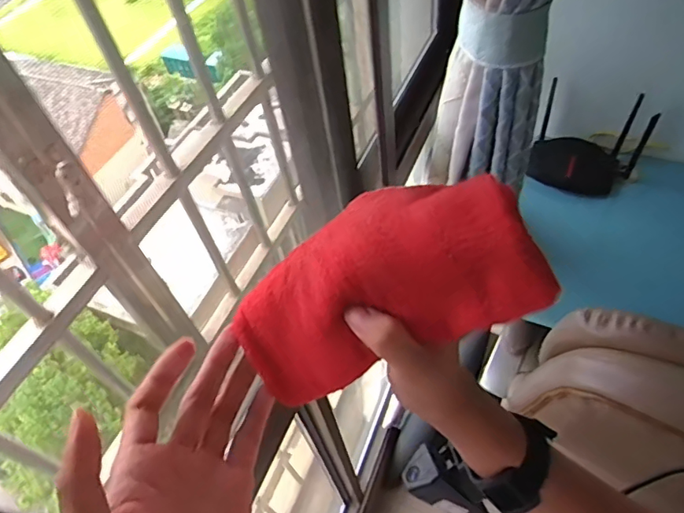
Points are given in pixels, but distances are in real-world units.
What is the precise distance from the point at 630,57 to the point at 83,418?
3.357 feet

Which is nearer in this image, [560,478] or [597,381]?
[560,478]

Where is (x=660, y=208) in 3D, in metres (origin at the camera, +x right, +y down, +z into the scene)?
(0.695, -0.104, 1.054)

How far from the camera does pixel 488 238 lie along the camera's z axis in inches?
8.87

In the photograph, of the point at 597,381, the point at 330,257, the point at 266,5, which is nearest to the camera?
the point at 330,257

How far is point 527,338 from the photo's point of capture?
37.39 inches

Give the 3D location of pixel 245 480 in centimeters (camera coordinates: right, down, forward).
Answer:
(-5.4, 12.5, 28.5)

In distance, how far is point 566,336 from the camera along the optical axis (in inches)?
24.73

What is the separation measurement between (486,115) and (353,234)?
0.566m

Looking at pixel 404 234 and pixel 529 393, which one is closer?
pixel 404 234

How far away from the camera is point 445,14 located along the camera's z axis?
3.096 ft

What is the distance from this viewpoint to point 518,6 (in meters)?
0.620

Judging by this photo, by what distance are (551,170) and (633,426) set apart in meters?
0.671

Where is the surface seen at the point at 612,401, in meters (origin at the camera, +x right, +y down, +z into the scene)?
(0.288, 0.154, 0.522)

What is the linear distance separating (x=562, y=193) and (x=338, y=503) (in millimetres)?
928

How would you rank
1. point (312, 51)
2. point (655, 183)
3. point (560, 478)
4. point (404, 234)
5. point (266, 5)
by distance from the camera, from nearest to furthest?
point (404, 234) → point (560, 478) → point (266, 5) → point (312, 51) → point (655, 183)

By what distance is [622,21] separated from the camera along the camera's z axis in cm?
83.0

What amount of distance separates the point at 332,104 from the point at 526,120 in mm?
366

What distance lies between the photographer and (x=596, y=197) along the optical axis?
1066 millimetres

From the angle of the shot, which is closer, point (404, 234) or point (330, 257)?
point (404, 234)

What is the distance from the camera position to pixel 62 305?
0.549 metres

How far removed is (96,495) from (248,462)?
87 mm

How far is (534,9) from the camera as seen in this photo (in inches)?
24.67
